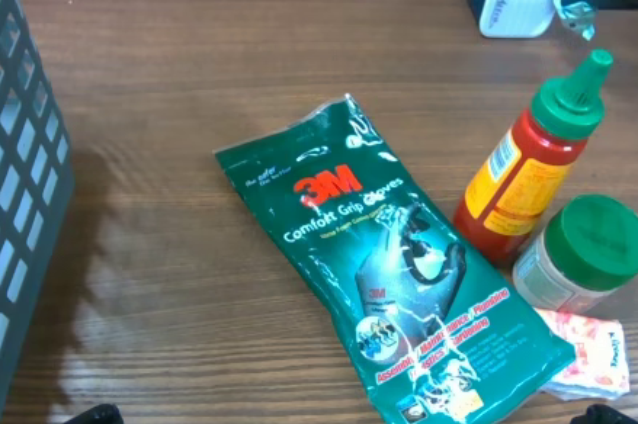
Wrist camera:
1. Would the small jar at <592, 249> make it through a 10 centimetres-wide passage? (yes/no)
Yes
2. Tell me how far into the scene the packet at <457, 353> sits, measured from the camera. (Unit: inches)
That's 12.5 inches.
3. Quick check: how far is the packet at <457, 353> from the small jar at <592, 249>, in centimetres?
Best guess: 11.2 centimetres.
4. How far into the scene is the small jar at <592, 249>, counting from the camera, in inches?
I'd estimate 12.2 inches.
